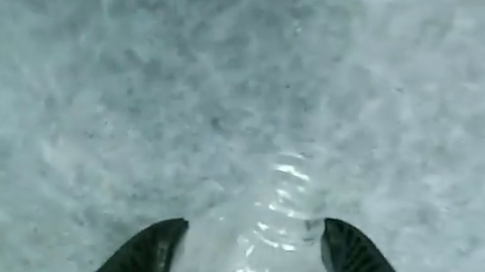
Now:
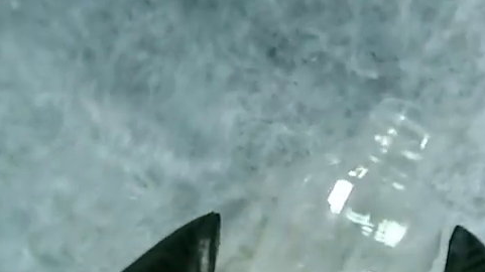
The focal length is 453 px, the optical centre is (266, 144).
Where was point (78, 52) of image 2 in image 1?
[41, 98]
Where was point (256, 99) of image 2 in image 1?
[196, 158]
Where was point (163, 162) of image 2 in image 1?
[102, 203]
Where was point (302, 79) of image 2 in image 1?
[237, 146]
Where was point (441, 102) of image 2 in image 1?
[344, 178]
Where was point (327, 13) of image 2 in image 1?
[263, 98]
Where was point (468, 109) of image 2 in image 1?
[364, 186]
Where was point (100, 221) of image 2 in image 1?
[28, 252]
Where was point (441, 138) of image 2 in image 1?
[342, 207]
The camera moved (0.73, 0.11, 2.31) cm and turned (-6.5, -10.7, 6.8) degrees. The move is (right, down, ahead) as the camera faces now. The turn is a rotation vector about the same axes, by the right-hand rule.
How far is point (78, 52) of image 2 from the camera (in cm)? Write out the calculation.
Match in image 1: (41, 98)
Lens distortion: small
Corrected for the turn = (41, 98) rotated by (6.5, 10.7, -6.8) degrees = (130, 71)
Parallax in x = 130 - 78 = 52 px
Pixels from centre = 130 - 266 = -136 px
Depth = (focal length * move right - pixels from centre * move ahead) / parallax = (453 * 0.73 - (-136) * 2.31) / 52 = (330.69 - (-314.16)) / 52 = 644.85 / 52 = 12.4 cm
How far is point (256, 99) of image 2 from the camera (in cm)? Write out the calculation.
Match in image 1: (196, 158)
Lens distortion: small
Corrected for the turn = (196, 158) rotated by (6.5, 10.7, -6.8) degrees = (280, 110)
Parallax in x = 280 - 256 = 24 px
Pixels from centre = 280 - 266 = 14 px
Depth = (focal length * move right - pixels from centre * move ahead) / parallax = (453 * 0.73 - 14 * 2.31) / 24 = (330.69 - 32.34) / 24 = 298.35 / 24 = 12.4 cm
